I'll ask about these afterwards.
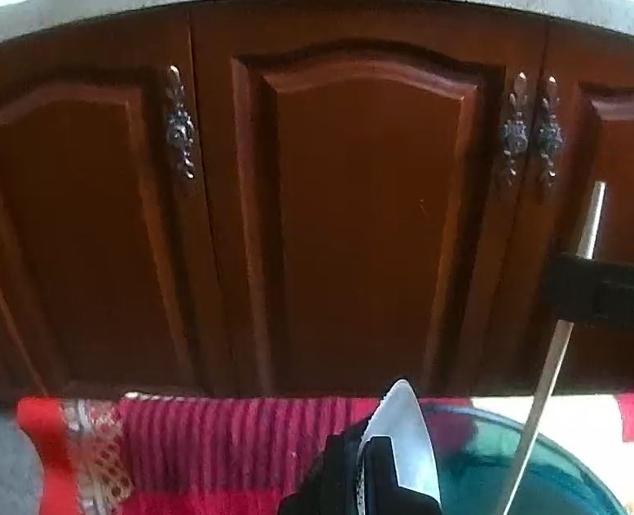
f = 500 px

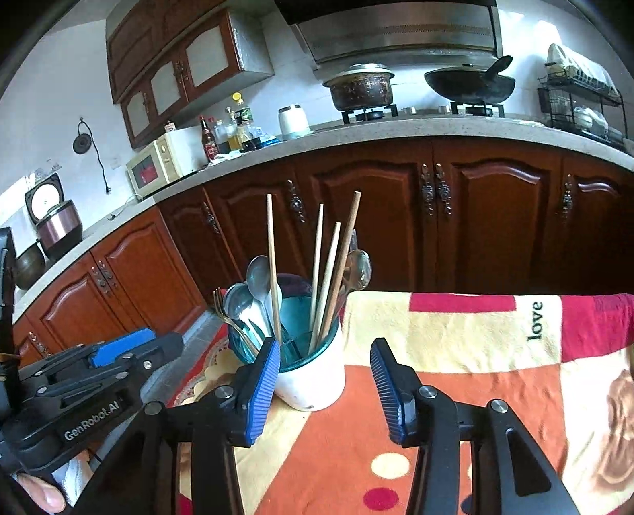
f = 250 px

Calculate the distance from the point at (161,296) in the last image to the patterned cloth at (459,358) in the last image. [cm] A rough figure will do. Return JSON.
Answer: {"answer_cm": 126}
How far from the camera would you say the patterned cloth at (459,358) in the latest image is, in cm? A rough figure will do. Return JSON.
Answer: {"answer_cm": 27}
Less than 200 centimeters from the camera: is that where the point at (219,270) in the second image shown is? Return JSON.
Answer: {"answer": true}
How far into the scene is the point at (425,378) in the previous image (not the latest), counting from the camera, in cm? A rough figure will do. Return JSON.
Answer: {"answer_cm": 79}
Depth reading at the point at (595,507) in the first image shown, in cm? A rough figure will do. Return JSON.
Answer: {"answer_cm": 14}
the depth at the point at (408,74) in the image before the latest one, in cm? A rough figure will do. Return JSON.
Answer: {"answer_cm": 54}
